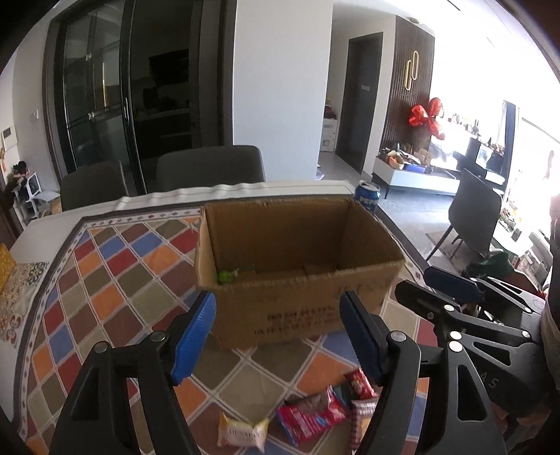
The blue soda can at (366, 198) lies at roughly 45.3 centimeters from the camera.
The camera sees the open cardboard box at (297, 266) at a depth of 38.3 centimeters.
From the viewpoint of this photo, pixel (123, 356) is 6.0 centimeters away.
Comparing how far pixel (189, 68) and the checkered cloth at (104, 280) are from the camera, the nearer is the checkered cloth at (104, 280).
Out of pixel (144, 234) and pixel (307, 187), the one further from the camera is pixel (307, 187).
